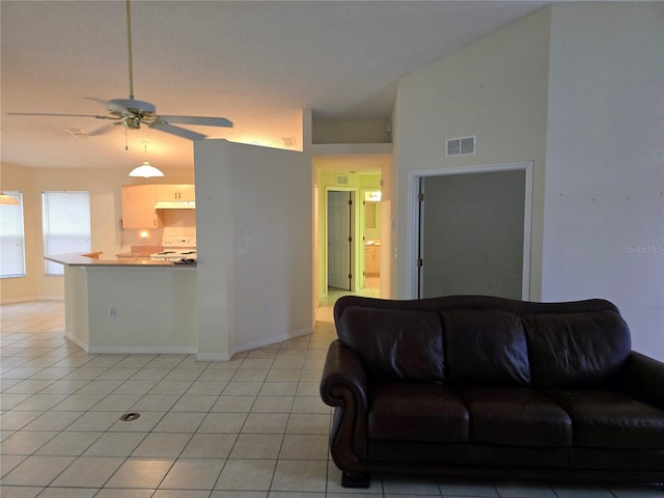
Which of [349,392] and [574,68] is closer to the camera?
[349,392]

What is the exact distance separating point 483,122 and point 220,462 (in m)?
3.46

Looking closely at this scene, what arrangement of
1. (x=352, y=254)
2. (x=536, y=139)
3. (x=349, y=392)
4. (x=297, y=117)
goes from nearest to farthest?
(x=349, y=392) → (x=536, y=139) → (x=297, y=117) → (x=352, y=254)

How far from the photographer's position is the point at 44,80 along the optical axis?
3.64m

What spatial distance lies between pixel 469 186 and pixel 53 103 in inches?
205

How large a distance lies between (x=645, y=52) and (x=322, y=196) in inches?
186

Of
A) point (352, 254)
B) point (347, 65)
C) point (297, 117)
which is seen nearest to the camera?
point (347, 65)

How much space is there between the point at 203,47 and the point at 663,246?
4216mm

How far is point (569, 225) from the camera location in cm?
303

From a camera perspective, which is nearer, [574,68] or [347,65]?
[574,68]

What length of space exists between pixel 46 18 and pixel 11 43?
592 mm

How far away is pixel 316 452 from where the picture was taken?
2314 millimetres

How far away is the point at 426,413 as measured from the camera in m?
1.94

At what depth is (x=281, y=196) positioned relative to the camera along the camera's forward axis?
4.37 meters

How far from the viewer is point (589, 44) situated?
291cm

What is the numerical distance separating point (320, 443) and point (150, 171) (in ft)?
14.3

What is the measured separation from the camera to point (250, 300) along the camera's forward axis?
166 inches

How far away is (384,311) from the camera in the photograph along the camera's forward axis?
8.41 feet

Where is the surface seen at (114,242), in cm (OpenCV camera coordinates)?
(-443, -14, 734)

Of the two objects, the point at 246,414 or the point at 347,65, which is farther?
the point at 347,65

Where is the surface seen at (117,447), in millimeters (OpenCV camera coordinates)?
(-1407, 1305, 2367)

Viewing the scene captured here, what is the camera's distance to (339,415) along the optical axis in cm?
200

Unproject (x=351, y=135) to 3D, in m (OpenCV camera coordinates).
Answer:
(0.28, -1.66, 5.26)
